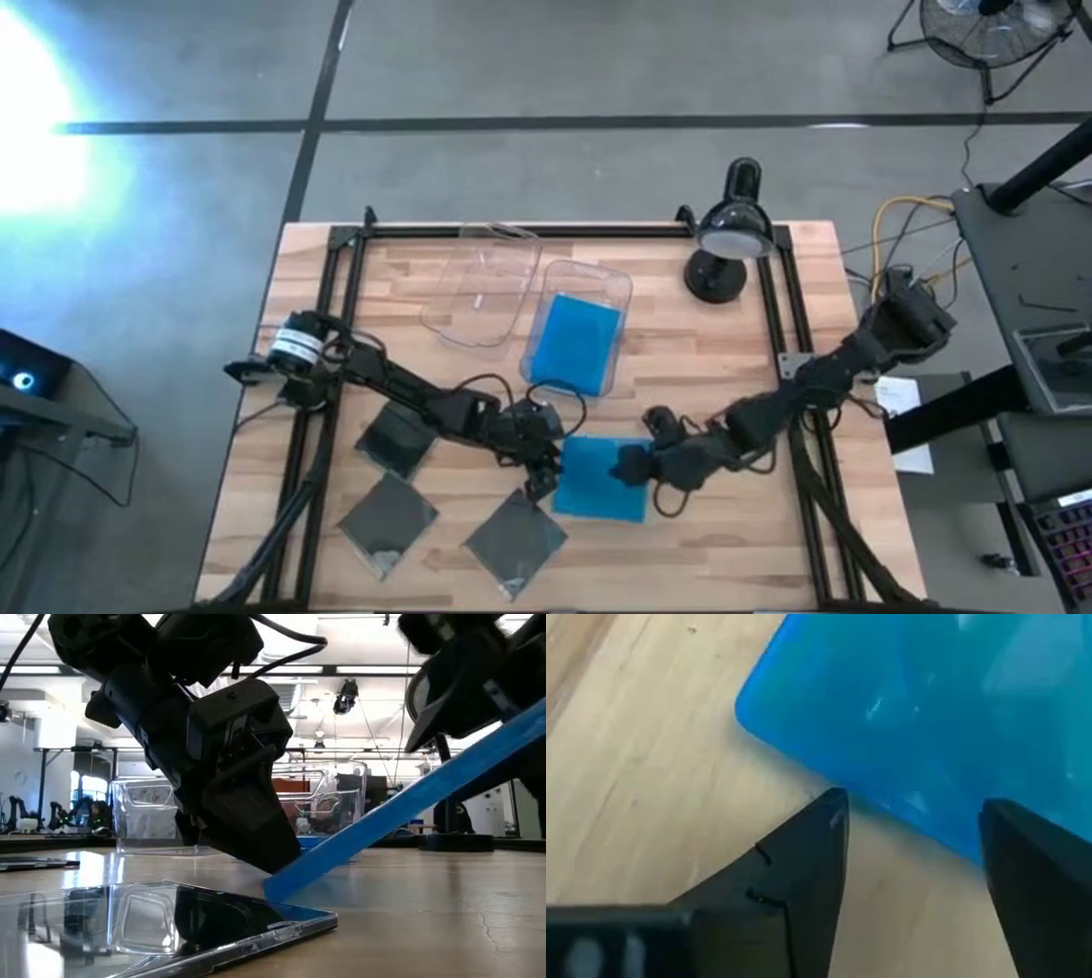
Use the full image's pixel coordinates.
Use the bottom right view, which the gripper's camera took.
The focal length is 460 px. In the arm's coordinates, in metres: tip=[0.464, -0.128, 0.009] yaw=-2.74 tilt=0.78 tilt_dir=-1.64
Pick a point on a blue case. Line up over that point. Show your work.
Blue case: at (1054, 657)
Going straight down, the gripper lands at: (914, 812)
Offset right in the image ≈ 0.026 m
Offset up in the image ≈ 0.036 m
Image right, in the arm's axes = (cos(yaw), sin(yaw)) = (cos(-2.74), sin(-2.74)) = (-0.920, -0.391)
Image up, in the arm's axes = (-sin(yaw), cos(yaw)) = (0.391, -0.920)
Move = offset right * image right + offset up * image up = 0.026 * (-0.920, -0.391) + 0.036 * (0.391, -0.920) = (-0.010, -0.043) m
New position = tip + move = (0.464, -0.128) + (-0.010, -0.043) = (0.454, -0.171) m
Distance to move = sqrt((-0.010)^2 + (-0.043)^2) = 0.044 m
Already lined up (within 0.02 m)? 0.044 >= 0.02, so no
